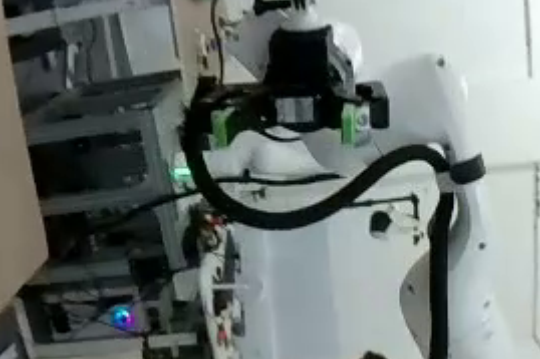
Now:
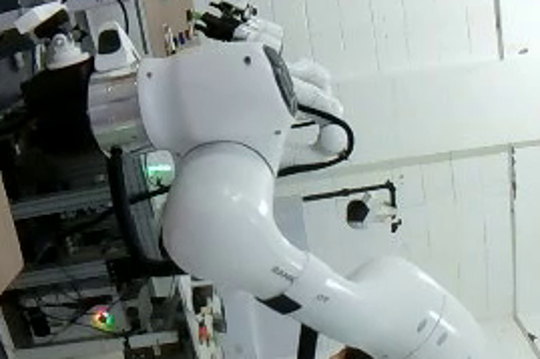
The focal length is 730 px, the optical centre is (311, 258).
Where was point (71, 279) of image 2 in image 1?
[93, 277]
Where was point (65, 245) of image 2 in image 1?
[89, 244]
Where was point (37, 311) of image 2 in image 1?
[58, 308]
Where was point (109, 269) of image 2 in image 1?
[131, 269]
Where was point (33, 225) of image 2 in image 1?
[58, 222]
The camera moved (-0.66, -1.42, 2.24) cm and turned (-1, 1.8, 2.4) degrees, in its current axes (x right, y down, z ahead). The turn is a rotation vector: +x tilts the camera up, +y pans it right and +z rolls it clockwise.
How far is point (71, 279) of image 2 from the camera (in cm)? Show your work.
Match in image 1: (93, 277)
Lens distortion: too large to triangulate
Estimated depth ≈ 274.9 cm
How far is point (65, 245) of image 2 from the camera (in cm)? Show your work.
Match in image 1: (89, 244)
Lens distortion: too large to triangulate
Estimated depth ≈ 277.7 cm
